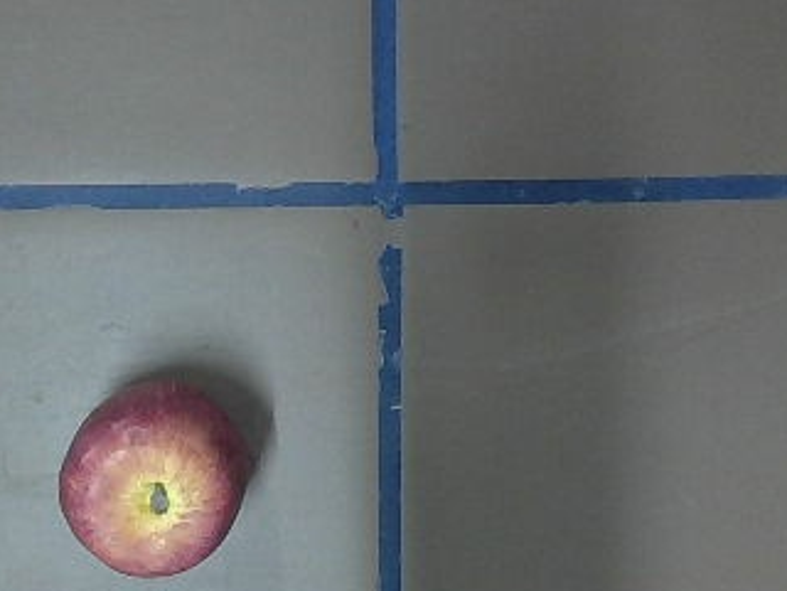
| width across the apple @ (156, 464) | 0.07m. |
| the apple @ (156, 464) range from camera | 0.43m. |
